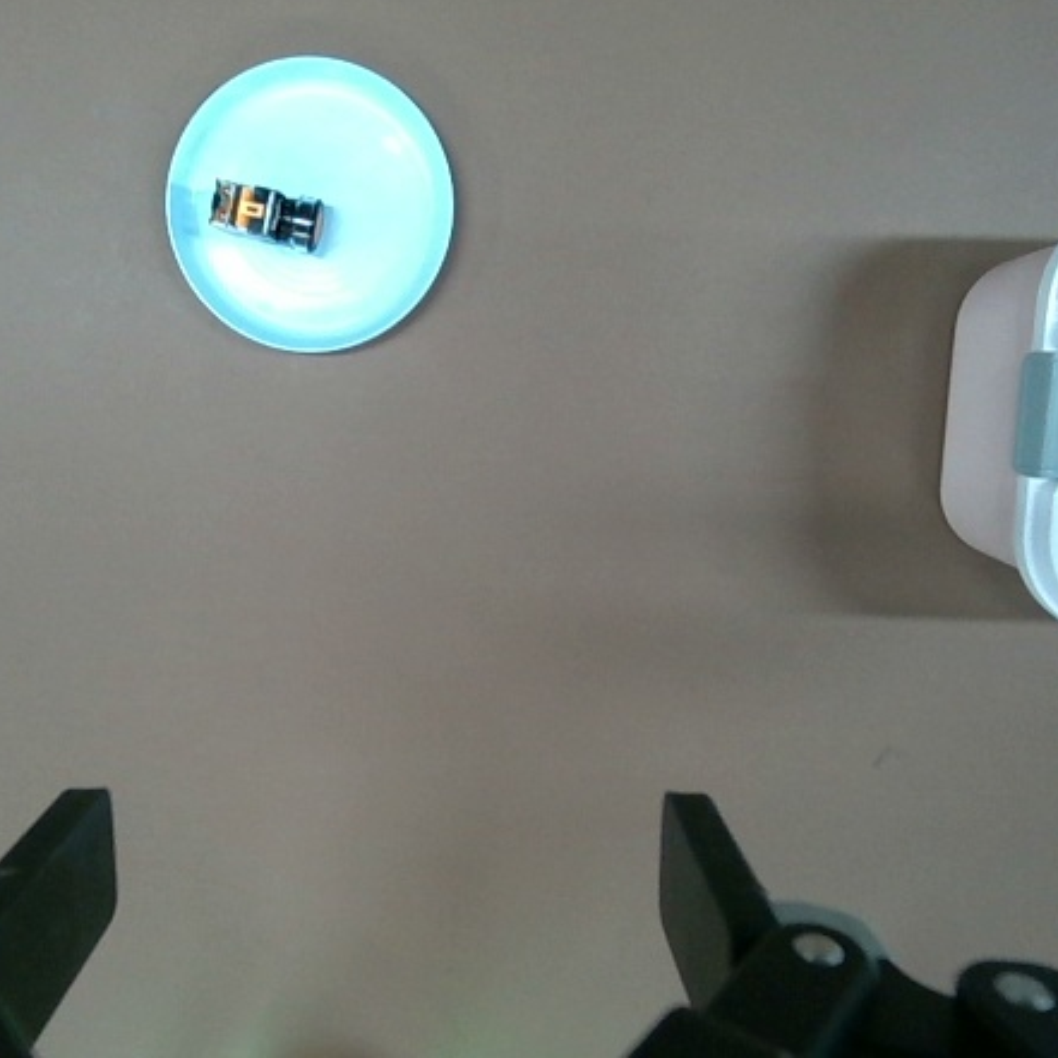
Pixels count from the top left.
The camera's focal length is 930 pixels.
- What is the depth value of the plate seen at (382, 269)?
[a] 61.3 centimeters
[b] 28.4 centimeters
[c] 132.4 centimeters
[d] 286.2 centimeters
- a
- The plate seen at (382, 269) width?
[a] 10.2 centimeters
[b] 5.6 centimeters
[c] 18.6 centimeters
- c
